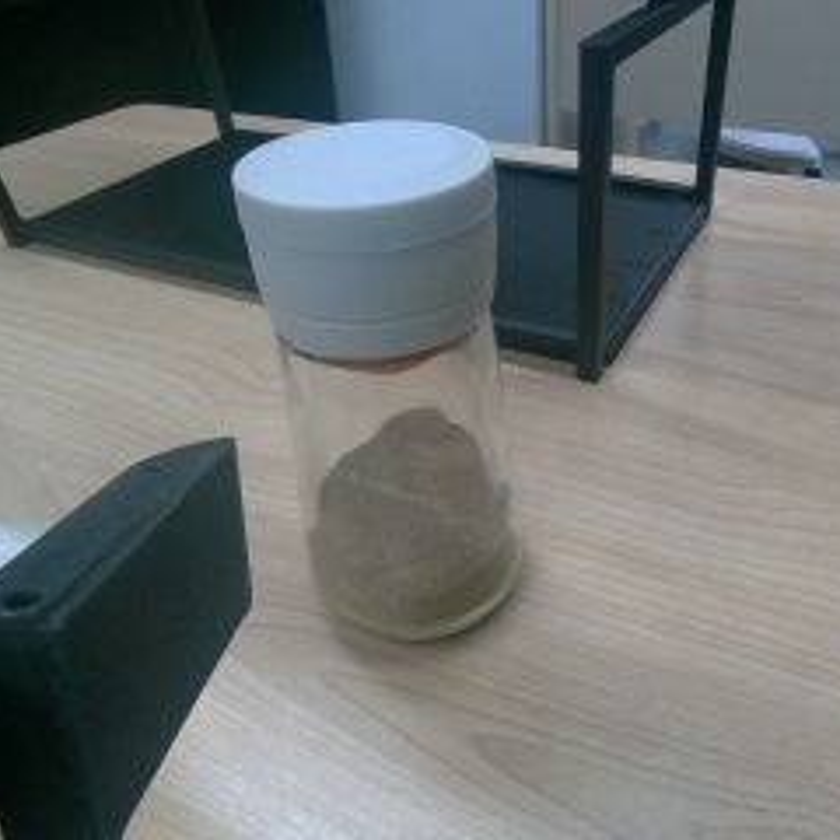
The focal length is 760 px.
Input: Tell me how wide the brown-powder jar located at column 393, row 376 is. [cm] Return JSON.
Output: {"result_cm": 5.1}
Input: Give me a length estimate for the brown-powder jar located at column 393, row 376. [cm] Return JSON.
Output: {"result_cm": 13.5}
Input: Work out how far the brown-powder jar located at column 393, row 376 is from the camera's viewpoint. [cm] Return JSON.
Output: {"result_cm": 16.8}
